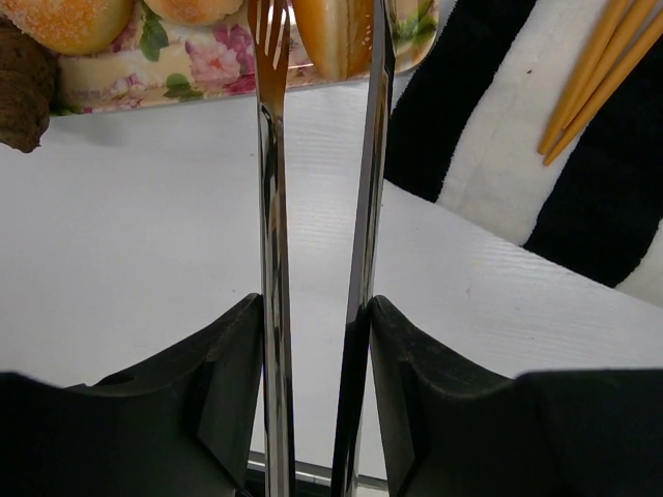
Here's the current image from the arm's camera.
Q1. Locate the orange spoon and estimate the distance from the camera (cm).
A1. I don't see any orange spoon in this image.

Q2. Compute the depth of the point at [80, 239] in camera coordinates.
A2. I'd estimate 31.4 centimetres.

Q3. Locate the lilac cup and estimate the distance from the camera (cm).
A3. I can't spot any lilac cup.

Q4. How far from the camera would you say the point at [338, 113] is?
A4. Looks like 24.2 centimetres.

Q5. Where in the image do you see the floral tray, and how far from the camera (in cm)?
A5. [155, 78], 25.3 centimetres

